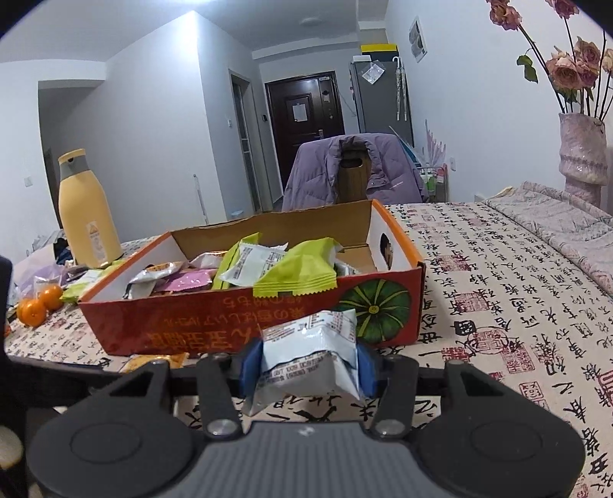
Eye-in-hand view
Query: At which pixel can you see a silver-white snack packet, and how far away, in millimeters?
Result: 310,356, 115 mm
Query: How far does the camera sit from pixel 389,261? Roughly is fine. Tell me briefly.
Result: Pixel 389,261 lies at roughly 299 mm from the camera.
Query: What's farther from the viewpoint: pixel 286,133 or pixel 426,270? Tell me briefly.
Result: Ranking pixel 286,133 and pixel 426,270 by depth, the farther comes out as pixel 286,133.
